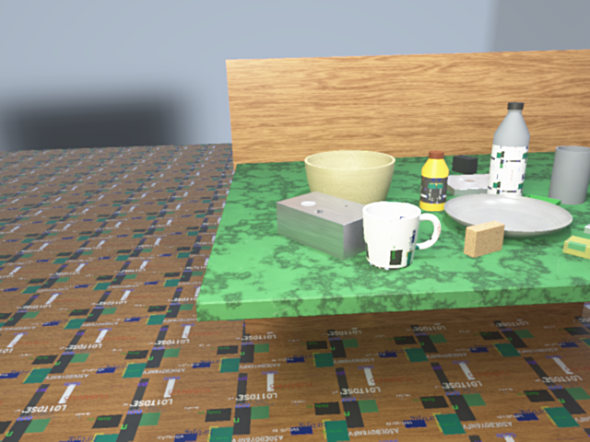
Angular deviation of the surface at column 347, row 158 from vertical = 6°
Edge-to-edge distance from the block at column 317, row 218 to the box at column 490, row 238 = 133 mm
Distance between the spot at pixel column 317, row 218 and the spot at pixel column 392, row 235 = 138 mm
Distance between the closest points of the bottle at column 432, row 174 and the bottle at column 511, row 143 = 101 mm
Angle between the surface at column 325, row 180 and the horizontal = 82°
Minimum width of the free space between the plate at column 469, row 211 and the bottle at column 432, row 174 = 18 mm
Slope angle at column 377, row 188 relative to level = 79°
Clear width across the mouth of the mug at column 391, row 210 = 80 mm
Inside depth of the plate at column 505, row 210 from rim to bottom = 24 mm
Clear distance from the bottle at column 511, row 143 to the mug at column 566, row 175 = 68 mm
